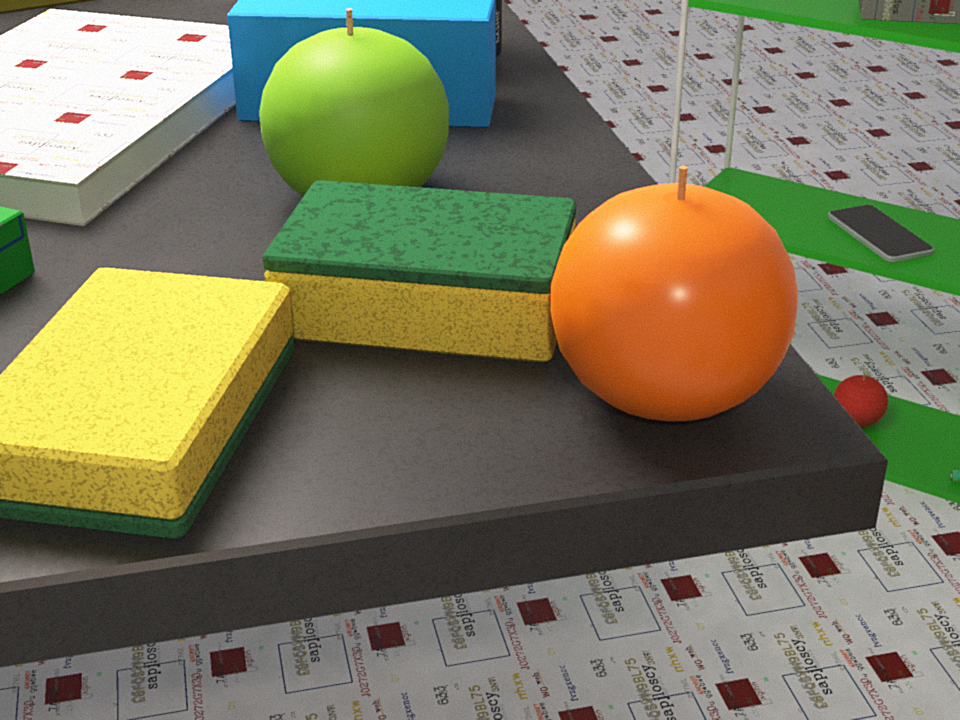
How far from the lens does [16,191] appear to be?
22.05 inches

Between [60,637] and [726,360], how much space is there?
20.4cm

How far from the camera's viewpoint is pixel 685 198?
1.344 feet

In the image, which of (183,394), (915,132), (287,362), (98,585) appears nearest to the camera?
(98,585)

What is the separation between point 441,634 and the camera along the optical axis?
1.536m

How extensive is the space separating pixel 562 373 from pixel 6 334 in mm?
196

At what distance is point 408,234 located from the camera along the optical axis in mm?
474

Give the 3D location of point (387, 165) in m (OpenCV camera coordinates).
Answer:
(-0.036, -0.075, 0.532)

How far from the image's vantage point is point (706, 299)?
0.390m

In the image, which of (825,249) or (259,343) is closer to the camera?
(259,343)

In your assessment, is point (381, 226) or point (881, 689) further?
point (881, 689)

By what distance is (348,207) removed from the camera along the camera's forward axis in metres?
0.493

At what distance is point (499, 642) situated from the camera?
1524 mm

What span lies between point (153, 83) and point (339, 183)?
17.9 centimetres

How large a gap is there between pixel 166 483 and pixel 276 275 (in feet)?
0.365

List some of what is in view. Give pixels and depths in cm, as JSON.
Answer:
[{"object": "book", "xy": [101, 106], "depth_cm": 61.9}]

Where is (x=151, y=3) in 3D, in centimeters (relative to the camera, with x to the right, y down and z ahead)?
(-19.5, -21.1, 81.4)

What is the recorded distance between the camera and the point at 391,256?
460mm
